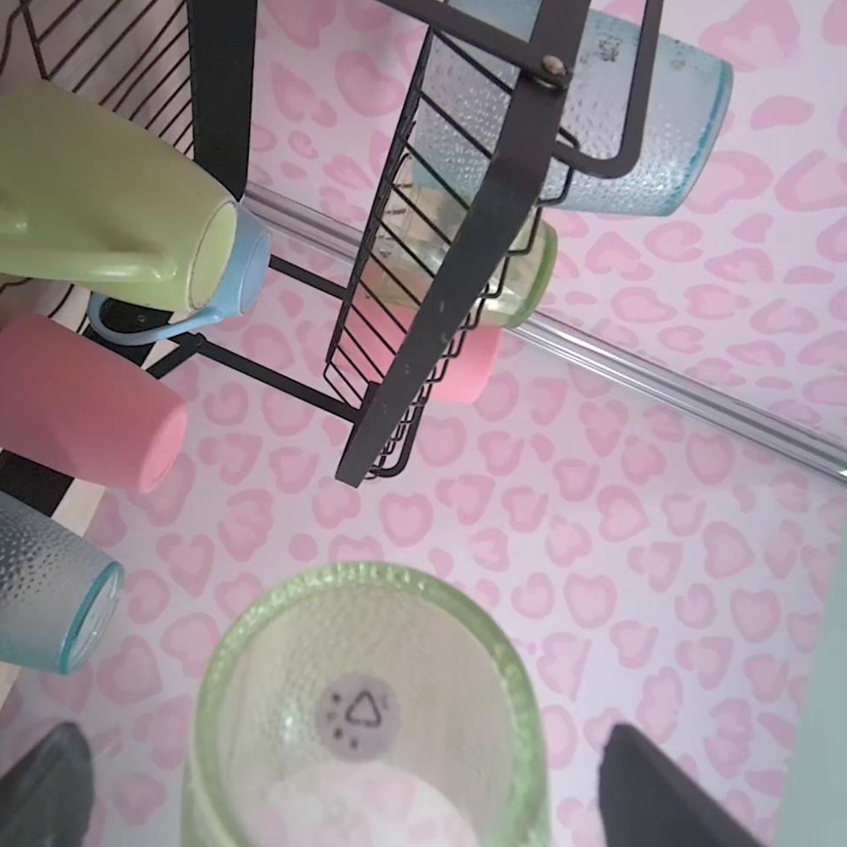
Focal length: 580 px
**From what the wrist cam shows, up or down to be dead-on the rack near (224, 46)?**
Up

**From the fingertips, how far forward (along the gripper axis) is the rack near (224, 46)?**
About 41.9 centimetres

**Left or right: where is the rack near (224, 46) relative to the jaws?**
Left

